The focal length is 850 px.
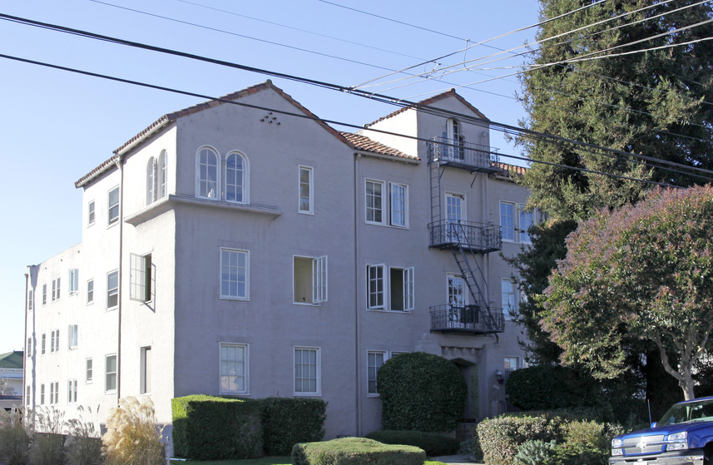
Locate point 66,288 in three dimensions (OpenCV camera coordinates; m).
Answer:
(-12.01, 2.32, 35.71)

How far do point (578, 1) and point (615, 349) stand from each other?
1079cm

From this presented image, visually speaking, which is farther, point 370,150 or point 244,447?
point 370,150

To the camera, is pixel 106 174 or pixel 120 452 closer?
pixel 120 452

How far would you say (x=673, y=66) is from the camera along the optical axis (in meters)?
25.0

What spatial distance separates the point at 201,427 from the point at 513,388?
11592 mm

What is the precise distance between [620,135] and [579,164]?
2.41m

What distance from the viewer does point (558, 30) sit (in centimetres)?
2604

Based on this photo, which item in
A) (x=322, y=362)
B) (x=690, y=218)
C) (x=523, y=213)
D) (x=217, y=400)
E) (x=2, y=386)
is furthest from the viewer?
(x=2, y=386)

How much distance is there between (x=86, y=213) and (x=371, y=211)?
11.6 meters

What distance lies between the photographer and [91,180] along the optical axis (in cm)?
3340

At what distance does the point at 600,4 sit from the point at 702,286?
10.3m

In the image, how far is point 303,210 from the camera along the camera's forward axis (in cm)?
2868

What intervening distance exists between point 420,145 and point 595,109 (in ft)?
27.0

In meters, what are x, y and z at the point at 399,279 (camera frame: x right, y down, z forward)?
(1.57, 1.72, 30.80)

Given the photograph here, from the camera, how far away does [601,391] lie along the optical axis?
78.7 feet

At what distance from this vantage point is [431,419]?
27.2 metres

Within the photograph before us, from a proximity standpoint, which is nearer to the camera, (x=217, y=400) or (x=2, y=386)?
(x=217, y=400)

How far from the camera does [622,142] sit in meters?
24.4

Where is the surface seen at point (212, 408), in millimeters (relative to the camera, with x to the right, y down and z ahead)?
(-3974, 4878, 23566)

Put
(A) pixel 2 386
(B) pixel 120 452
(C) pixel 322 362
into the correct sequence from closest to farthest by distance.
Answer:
(B) pixel 120 452 < (C) pixel 322 362 < (A) pixel 2 386

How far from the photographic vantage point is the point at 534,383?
2910cm

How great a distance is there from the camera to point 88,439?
16.8m
